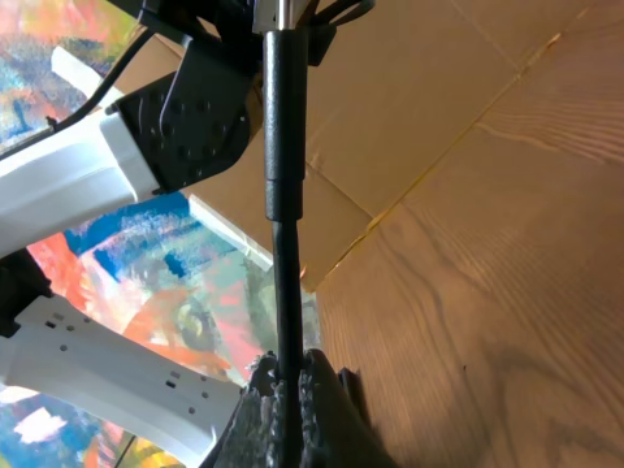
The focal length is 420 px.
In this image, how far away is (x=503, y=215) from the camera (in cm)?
54.8

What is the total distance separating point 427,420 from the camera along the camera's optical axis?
427 millimetres

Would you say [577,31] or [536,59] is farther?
[536,59]

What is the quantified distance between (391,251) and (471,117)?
0.979ft

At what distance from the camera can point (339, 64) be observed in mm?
755

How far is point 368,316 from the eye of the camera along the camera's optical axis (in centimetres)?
65.4

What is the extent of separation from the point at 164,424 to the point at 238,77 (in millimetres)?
261

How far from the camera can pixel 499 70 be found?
0.773m

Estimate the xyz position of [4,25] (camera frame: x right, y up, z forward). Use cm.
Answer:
(-57.1, 38.8, 73.4)

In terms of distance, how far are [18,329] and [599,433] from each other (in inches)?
16.31

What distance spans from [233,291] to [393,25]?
0.629 m

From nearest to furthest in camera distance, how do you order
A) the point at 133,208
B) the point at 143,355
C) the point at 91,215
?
1. the point at 91,215
2. the point at 143,355
3. the point at 133,208

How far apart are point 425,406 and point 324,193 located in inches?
19.48

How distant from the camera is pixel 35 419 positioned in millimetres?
1013

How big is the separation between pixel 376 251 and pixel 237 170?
1.037ft

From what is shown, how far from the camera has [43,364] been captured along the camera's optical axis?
11.55 inches

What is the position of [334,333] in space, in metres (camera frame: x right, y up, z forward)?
(0.037, -0.166, 0.712)

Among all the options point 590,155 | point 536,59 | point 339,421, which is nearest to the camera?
point 339,421

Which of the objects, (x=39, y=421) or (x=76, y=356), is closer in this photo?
(x=76, y=356)

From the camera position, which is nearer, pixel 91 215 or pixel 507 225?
pixel 91 215

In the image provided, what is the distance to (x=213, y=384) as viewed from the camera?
34.9 centimetres

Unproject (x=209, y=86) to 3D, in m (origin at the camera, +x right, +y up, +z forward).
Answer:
(-0.050, 0.072, 0.201)

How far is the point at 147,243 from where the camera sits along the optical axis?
0.908m
